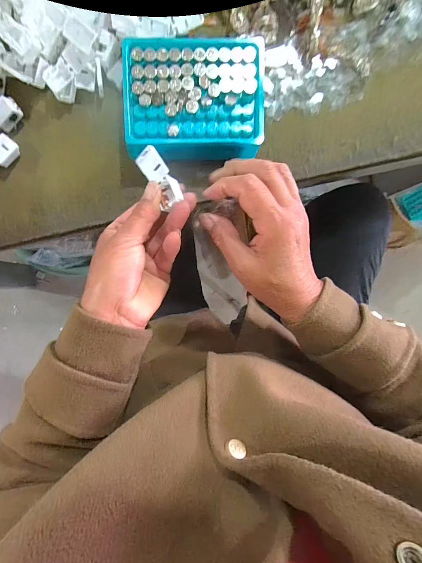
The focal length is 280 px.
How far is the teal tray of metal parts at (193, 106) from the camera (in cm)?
28.0
